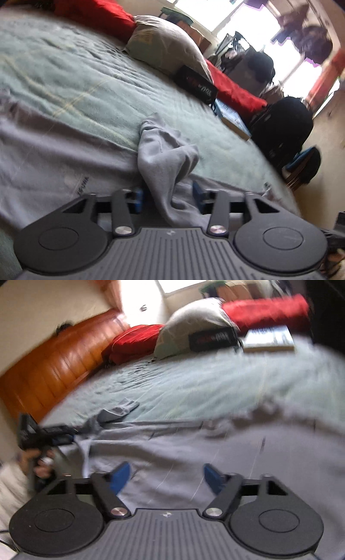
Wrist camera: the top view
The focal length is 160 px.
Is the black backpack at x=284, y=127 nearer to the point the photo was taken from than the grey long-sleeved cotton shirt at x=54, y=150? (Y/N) N
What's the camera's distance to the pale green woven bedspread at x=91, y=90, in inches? Approximately 8.6 in.
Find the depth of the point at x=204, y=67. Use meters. Estimated at 0.666 m.
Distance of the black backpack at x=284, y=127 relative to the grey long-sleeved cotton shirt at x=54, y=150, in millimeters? ~974 mm
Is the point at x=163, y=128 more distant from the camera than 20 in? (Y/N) N
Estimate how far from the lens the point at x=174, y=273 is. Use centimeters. That's 4.1 cm.
